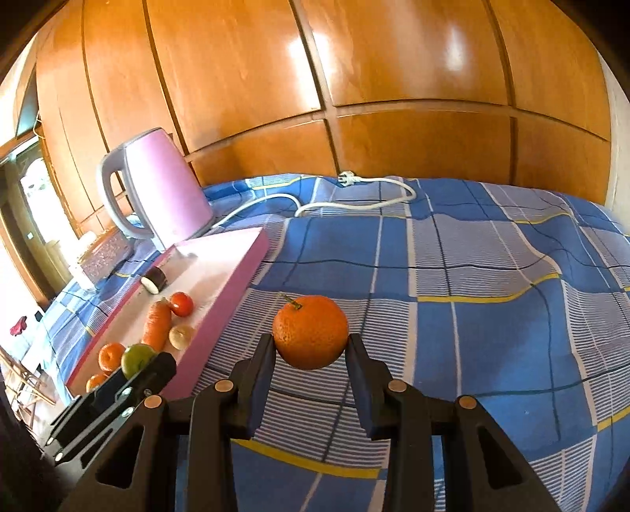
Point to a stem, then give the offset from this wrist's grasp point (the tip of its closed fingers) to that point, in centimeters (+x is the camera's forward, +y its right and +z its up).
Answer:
(297, 305), offset (-1.4, -0.7, 2.2)

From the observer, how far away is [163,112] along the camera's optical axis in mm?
451

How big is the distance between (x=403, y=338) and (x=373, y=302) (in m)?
0.05

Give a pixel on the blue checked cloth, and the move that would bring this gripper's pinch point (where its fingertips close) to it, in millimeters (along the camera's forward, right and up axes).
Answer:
[472, 295], offset (62, 153, 16)

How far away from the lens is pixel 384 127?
1.282 feet

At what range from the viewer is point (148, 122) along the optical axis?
473mm

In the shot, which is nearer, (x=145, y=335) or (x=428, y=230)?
(x=145, y=335)

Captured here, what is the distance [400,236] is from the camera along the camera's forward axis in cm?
29.0

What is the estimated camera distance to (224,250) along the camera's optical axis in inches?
13.55

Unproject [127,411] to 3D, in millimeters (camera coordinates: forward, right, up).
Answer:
(76, -86, -65)

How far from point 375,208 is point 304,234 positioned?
4.49 inches

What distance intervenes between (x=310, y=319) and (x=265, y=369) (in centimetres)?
3.0

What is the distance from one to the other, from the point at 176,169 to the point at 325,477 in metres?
0.48

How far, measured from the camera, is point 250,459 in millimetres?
122

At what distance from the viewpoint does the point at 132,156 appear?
1.001 ft

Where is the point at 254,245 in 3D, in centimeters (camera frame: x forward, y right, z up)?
(29.1, -6.8, 3.6)

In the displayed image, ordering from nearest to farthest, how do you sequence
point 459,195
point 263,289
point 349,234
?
point 263,289 < point 349,234 < point 459,195

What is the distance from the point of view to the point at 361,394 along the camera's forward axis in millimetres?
82

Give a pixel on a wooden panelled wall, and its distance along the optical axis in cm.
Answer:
(354, 98), 36.7 cm

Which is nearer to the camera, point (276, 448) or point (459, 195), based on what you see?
point (276, 448)
